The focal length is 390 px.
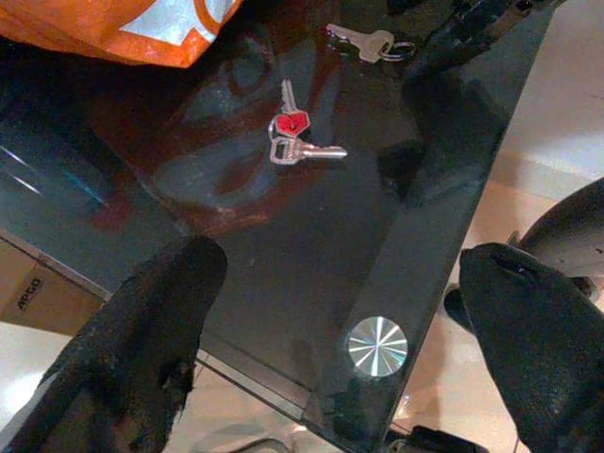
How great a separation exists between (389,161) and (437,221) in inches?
1.79

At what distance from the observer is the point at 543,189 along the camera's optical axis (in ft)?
2.607

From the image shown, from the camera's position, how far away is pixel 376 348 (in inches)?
7.54

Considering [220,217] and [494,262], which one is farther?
[220,217]

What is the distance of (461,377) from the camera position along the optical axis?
2.307 feet

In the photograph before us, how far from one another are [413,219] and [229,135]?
0.128 metres

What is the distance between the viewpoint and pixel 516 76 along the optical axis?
23.9cm

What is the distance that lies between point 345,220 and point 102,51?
19.5 centimetres

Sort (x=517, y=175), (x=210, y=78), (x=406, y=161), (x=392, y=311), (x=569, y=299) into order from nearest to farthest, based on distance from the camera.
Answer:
(x=569, y=299)
(x=392, y=311)
(x=406, y=161)
(x=210, y=78)
(x=517, y=175)

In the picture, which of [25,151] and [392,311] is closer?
[392,311]

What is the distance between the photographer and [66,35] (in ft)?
0.779

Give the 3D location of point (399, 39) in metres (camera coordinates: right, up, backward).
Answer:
(0.064, 0.128, -0.258)

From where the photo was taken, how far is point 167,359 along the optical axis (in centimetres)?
7.0

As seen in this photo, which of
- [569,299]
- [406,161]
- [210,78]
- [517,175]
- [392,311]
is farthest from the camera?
[517,175]

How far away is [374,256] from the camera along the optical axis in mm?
210

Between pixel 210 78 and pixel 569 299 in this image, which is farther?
pixel 210 78

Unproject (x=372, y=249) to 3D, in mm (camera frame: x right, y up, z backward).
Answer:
(36, -13, -211)

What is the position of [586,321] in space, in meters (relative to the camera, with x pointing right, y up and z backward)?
(0.048, -0.016, -0.064)

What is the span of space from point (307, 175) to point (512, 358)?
168 millimetres

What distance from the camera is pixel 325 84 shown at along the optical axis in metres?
0.252

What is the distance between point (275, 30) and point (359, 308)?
0.683 ft

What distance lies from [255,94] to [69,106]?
0.138 m

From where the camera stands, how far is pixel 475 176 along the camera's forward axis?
0.729 ft
